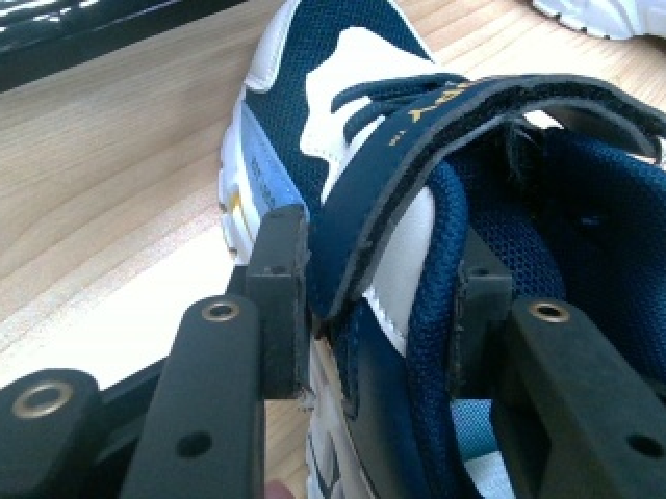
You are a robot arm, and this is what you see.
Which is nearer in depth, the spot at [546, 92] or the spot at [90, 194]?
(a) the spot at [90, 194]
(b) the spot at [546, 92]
b
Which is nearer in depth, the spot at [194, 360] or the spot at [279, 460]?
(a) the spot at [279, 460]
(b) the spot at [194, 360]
b
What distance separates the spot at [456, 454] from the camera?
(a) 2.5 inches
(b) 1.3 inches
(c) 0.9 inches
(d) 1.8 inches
a
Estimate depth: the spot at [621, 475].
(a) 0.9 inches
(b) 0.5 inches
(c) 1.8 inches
c
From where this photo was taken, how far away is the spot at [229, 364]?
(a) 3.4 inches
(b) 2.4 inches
b
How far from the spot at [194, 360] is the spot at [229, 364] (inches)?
0.2 inches
